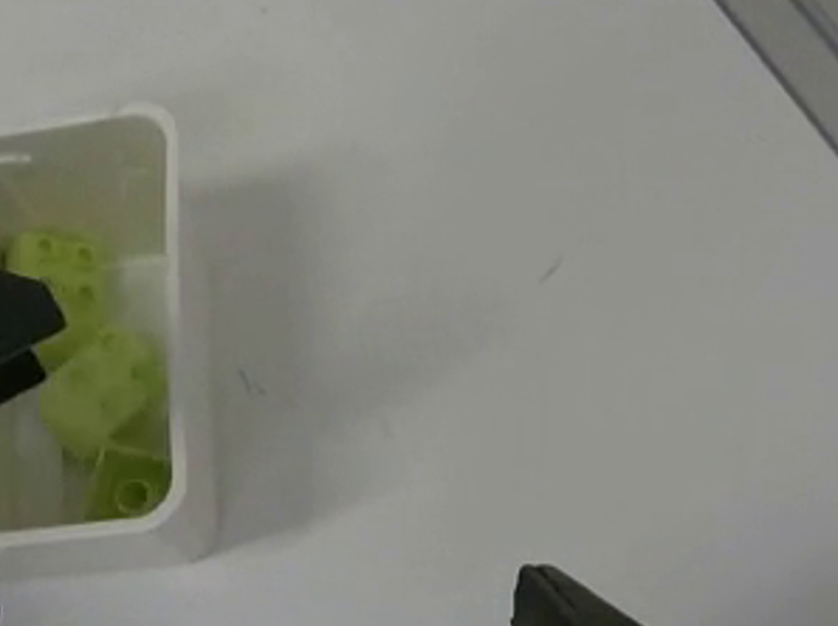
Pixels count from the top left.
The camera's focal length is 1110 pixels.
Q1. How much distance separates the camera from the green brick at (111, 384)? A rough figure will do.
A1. It's about 41 centimetres away.

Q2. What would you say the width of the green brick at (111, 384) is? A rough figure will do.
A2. Maybe 5 centimetres.

